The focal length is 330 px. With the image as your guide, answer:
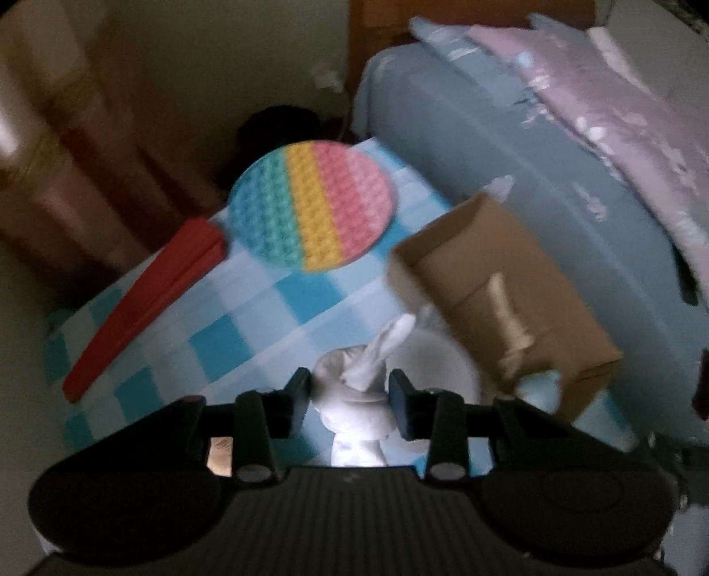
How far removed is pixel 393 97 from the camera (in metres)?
0.81

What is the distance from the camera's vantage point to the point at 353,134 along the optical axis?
1019mm

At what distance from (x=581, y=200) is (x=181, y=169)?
876mm

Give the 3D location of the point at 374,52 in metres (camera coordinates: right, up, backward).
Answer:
(0.066, 0.722, -0.782)

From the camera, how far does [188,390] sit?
0.945 feet

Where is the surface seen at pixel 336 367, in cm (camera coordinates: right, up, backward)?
(-0.7, -3.0, -13.9)

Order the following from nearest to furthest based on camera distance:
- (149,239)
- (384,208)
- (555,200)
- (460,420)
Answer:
(460,420), (384,208), (149,239), (555,200)

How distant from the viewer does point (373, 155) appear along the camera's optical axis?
1.377 ft

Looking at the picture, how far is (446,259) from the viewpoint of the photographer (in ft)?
1.14

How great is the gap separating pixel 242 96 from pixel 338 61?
35.2 cm

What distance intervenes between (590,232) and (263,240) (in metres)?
0.60

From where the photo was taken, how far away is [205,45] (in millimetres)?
634

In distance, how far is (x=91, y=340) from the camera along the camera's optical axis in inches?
11.26

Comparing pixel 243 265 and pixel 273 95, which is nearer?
pixel 243 265

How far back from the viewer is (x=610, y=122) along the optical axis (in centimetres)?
52.7

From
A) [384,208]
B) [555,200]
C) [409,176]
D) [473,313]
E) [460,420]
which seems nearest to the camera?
[460,420]

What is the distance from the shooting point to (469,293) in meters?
0.33

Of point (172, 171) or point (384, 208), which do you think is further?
point (172, 171)

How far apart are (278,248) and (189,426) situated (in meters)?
0.28

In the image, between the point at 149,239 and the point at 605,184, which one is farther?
the point at 605,184

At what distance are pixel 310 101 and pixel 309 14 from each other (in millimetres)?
346

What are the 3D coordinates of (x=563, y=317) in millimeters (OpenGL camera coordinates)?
(216, -22, -287)

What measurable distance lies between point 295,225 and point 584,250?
57.2cm
